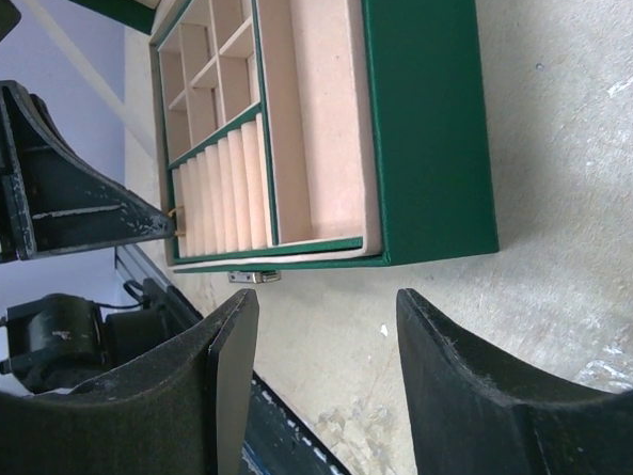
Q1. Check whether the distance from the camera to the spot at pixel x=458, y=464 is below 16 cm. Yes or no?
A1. Yes.

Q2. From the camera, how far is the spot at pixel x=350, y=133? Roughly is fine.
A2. Roughly 19 cm.

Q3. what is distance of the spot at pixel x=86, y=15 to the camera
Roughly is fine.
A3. Roughly 63 cm.

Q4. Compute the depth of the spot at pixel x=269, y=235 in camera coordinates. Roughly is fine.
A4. Roughly 22 cm.

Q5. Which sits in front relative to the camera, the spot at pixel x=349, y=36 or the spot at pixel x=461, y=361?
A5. The spot at pixel x=461, y=361.

